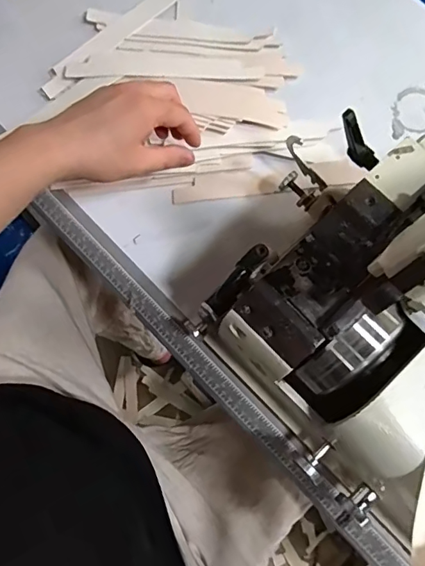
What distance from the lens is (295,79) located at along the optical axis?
57.8cm

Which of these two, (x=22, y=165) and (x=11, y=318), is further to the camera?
(x=11, y=318)

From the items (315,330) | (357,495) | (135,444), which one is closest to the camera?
(315,330)

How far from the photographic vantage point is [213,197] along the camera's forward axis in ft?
1.787

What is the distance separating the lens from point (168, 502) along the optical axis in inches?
19.84

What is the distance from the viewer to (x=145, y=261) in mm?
530

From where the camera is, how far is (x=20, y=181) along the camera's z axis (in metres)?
0.401

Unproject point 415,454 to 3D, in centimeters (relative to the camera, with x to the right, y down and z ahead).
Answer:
(15.1, 12.9, 35.1)

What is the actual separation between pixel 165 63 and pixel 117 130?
0.201 metres

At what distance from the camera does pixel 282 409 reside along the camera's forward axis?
471 millimetres

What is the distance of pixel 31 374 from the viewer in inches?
22.25

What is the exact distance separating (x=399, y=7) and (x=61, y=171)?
0.472m

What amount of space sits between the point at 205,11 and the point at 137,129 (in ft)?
0.872

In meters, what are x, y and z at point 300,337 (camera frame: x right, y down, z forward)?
(0.070, 0.044, 0.376)

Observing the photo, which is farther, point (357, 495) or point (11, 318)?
point (11, 318)

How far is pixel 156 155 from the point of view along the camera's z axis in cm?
44.7

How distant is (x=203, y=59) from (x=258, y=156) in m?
0.138

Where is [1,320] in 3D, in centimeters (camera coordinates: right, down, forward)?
(-28.1, 5.0, 61.5)

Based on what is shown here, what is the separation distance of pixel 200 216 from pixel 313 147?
0.153 m

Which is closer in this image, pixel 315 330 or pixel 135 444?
pixel 315 330

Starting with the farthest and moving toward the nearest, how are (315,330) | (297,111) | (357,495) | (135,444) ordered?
1. (297,111)
2. (135,444)
3. (357,495)
4. (315,330)

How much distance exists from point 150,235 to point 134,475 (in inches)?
10.39

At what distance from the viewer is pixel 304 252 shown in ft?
1.257
